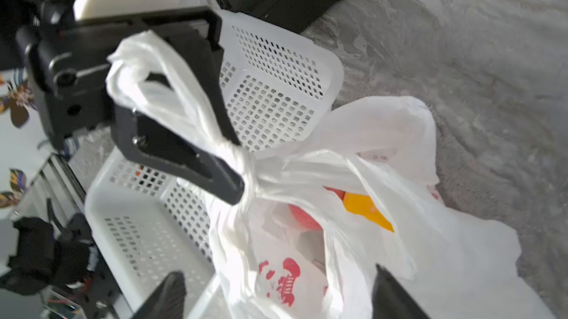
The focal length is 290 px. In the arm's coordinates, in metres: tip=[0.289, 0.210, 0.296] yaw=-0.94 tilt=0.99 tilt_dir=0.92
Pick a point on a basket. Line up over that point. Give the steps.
Basket: pixel (279, 75)
Where the gripper would land: (385, 283)
Gap right in the picture ≈ -0.115 m
Gap up in the picture ≈ 0.272 m
Picture right, in the arm's axes = (cos(yaw), sin(yaw)) = (cos(-0.94), sin(-0.94)) = (0.590, -0.808)
Picture up, in the arm's axes = (-sin(yaw), cos(yaw)) = (0.808, 0.590)
Move = gap right × picture right + gap up × picture up = -0.115 × (0.590, -0.808) + 0.272 × (0.808, 0.590) = (0.152, 0.253) m
Target = tip + move = (0.289, 0.210) + (0.152, 0.253) = (0.441, 0.463) m
Distance to move = √(0.152² + 0.253²) = 0.295 m
Lined up before the move (within 0.02 m)? 0.295 ≥ 0.02, so no
